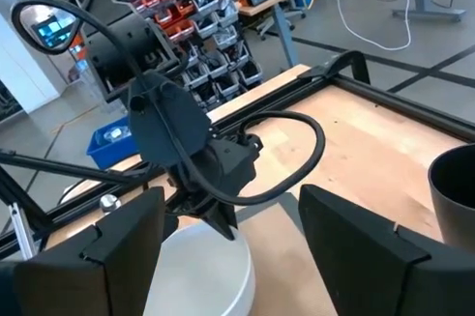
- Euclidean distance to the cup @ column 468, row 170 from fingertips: 26.3 cm
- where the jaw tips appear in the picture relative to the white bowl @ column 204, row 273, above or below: above
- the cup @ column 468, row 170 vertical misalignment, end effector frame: down: 5.7 cm
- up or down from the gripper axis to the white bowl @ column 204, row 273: down
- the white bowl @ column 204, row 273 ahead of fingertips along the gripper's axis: 22.7 cm
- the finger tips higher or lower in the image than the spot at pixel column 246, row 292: higher
